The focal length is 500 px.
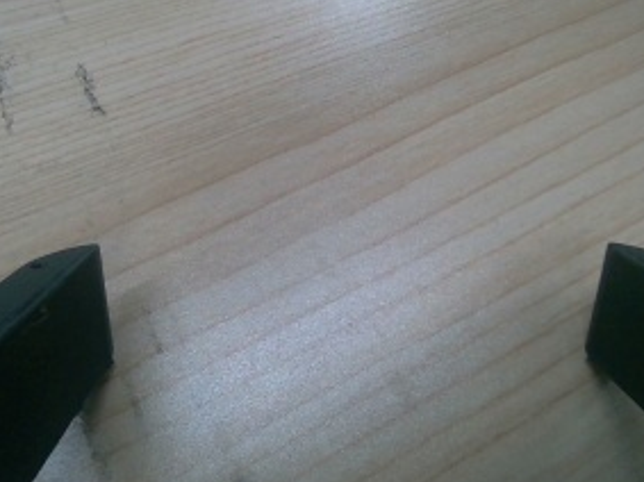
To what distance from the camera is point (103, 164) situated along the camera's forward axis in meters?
0.12

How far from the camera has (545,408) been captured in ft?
0.34

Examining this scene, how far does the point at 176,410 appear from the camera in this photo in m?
0.10

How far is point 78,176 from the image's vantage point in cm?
12.0

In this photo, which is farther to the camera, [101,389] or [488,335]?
[488,335]

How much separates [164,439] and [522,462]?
7.1 cm

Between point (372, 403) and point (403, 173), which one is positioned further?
point (403, 173)

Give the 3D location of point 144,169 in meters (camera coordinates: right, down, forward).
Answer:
(-0.045, -0.018, 0.121)

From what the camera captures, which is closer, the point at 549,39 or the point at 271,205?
the point at 271,205

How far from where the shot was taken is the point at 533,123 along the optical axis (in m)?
0.13

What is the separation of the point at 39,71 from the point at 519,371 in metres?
0.14

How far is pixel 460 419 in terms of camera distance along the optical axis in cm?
10.2

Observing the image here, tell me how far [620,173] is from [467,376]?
2.67 inches

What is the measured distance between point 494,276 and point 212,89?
0.09 m

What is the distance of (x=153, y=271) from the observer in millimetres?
111

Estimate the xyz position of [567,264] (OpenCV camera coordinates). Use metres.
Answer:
(0.057, 0.006, 0.117)

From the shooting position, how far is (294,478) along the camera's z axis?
9.6cm

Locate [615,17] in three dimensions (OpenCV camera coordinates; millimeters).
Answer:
(88, -67, 150)

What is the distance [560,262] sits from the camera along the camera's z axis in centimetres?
11.7

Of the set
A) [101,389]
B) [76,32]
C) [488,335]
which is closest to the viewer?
[101,389]

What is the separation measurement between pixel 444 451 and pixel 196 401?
5.1 cm

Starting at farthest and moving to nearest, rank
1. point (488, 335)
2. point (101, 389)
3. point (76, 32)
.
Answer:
point (76, 32) > point (488, 335) > point (101, 389)

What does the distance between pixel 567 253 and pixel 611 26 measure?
79 millimetres
